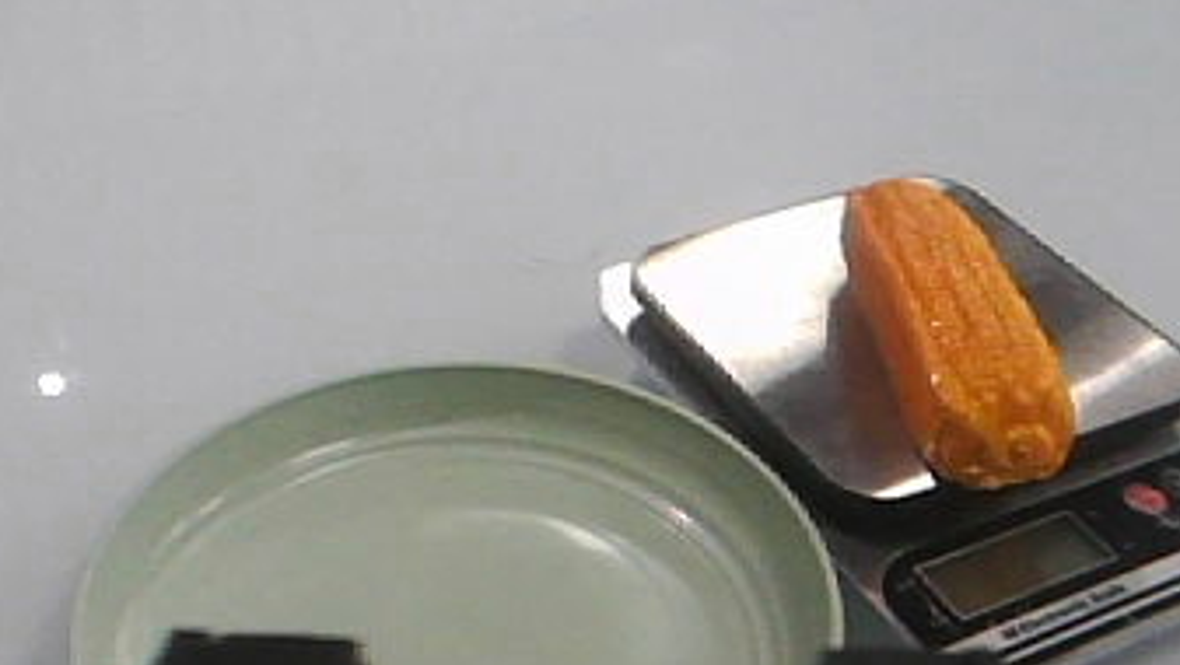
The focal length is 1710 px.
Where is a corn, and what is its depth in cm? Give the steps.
Position in the image: (978, 376)
Edge pixels: (882, 360), (1026, 304)
Span in the image = sqrt((1026 - 882)^2 + (360 - 304)^2) = 155 px
True span: about 4.3 cm
Distance = focal length * true span / span in the image = 1710 * 4.3 / 155 = 47.4 cm
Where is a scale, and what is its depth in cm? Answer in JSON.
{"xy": [1171, 516], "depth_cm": 48.8}
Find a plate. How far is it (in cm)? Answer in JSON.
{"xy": [586, 596], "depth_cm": 48.3}
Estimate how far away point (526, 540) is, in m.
0.501
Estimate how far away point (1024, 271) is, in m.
0.564
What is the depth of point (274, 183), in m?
0.685
